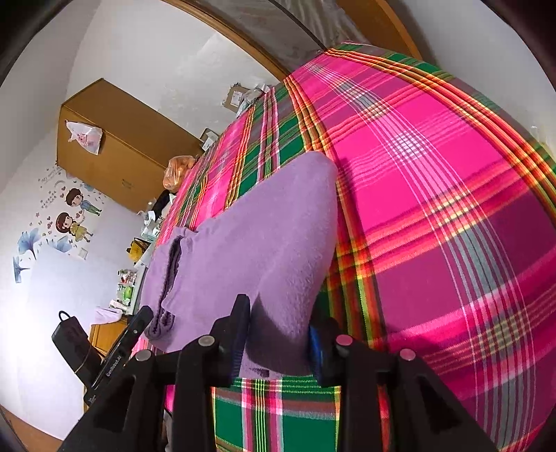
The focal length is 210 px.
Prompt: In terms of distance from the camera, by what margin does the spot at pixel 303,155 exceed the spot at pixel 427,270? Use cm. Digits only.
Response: 9.3

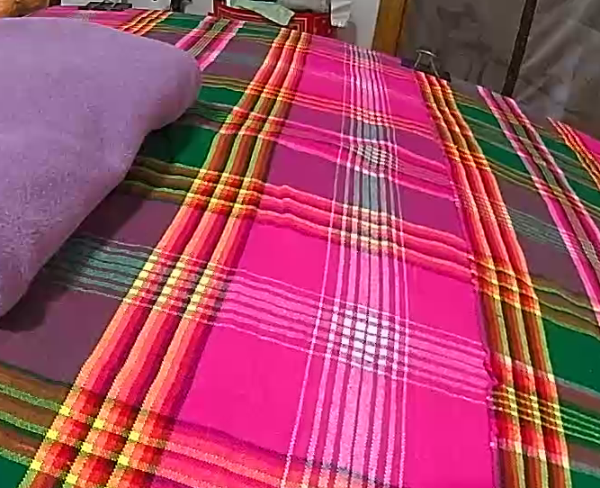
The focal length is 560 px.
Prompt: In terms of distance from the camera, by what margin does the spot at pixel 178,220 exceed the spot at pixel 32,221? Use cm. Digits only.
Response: 5.8

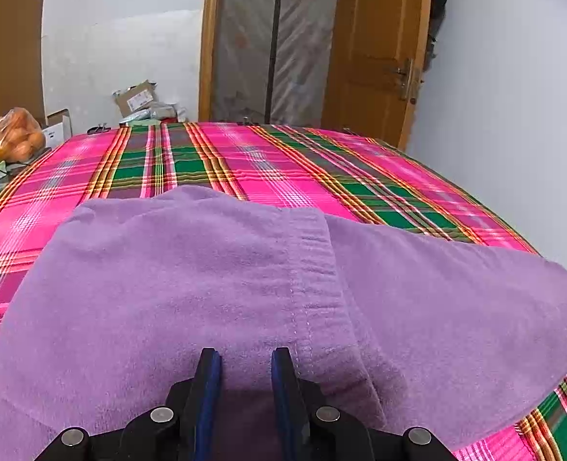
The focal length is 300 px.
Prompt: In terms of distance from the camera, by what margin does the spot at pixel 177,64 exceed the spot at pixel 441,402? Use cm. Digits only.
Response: 130.2

